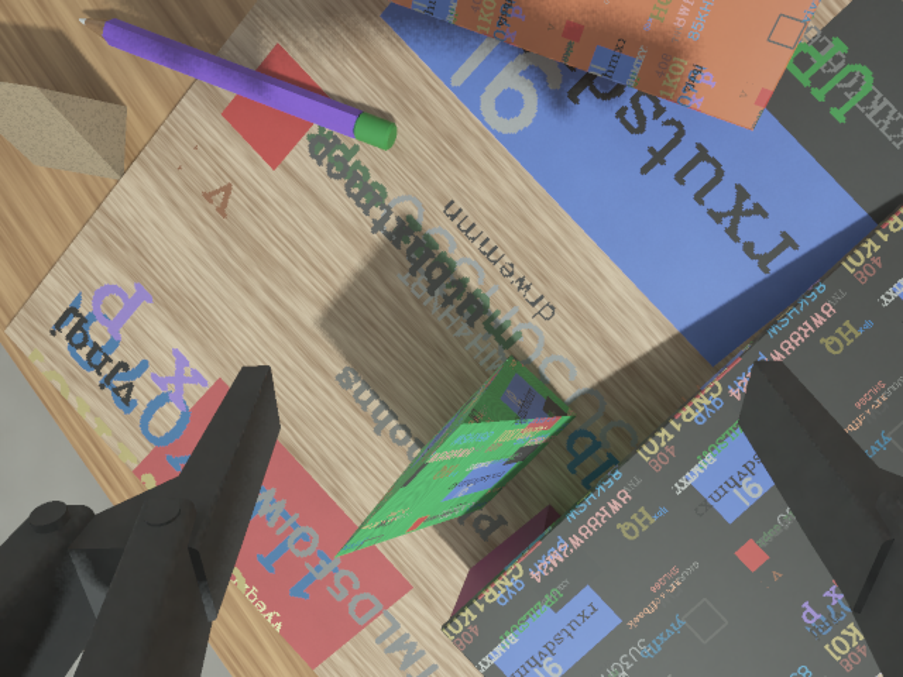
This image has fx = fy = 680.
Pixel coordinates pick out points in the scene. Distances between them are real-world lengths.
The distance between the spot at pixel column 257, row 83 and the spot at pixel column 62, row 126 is 78 millimetres.
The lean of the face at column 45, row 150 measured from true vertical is 33°.
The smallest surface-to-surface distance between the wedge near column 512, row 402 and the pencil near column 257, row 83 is 91 millimetres.
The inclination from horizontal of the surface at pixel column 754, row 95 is 20°.
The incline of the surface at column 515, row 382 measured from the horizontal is 90°.
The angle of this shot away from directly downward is 17°.
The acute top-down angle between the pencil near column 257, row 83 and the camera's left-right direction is 20°.
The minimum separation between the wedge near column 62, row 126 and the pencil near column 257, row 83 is 21 millimetres.
